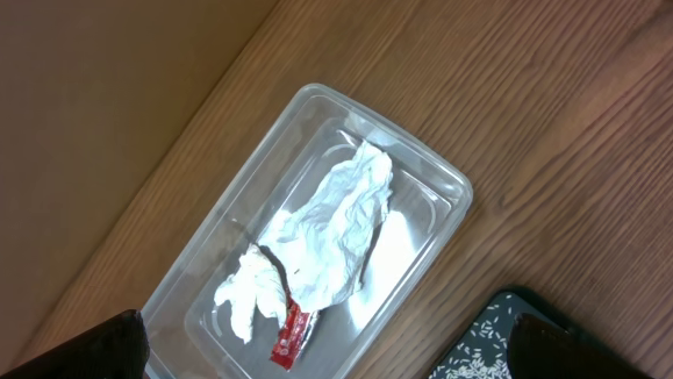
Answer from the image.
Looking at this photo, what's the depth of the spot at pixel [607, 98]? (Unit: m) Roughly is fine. roughly 0.38 m
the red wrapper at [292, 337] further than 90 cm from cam no
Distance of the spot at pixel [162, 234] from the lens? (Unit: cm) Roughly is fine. roughly 49 cm
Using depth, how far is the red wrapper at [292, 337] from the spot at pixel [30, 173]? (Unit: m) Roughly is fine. roughly 0.33 m
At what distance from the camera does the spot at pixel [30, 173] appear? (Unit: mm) roughly 387 mm
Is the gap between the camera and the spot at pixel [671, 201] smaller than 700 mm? yes
